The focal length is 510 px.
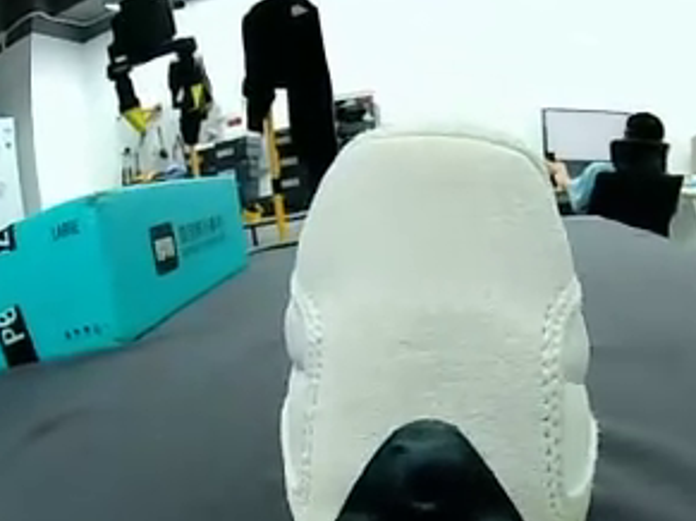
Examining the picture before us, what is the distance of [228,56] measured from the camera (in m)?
3.349

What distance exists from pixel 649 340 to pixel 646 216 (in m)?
2.058

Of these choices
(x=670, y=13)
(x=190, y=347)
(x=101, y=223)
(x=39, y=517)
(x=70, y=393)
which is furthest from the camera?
(x=670, y=13)

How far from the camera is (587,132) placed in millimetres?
2938

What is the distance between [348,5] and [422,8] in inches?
19.14

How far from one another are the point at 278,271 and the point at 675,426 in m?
0.625

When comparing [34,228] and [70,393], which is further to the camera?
[34,228]

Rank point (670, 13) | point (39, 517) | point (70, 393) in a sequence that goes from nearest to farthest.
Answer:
1. point (39, 517)
2. point (70, 393)
3. point (670, 13)

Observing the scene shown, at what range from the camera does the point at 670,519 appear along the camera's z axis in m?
0.126

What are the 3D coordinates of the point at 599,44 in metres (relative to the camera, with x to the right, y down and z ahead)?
(1.580, -1.605, 2.969)

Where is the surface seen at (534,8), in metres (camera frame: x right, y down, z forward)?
(1.128, -1.808, 3.005)

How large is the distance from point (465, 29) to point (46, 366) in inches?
128.58

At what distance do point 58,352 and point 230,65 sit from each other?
3.275 metres

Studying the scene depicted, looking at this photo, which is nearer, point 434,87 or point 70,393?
point 70,393

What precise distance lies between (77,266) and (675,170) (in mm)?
3628

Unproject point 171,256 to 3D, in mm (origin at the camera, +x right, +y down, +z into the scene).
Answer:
(-215, -14, 594)

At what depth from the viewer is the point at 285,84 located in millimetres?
2252

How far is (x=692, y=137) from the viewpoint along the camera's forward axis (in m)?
2.941

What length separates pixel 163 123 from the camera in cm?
350.6

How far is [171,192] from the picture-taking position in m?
0.608

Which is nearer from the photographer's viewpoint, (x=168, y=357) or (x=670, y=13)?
(x=168, y=357)

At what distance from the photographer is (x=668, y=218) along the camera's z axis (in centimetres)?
197.1

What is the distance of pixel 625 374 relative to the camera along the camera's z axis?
0.245m
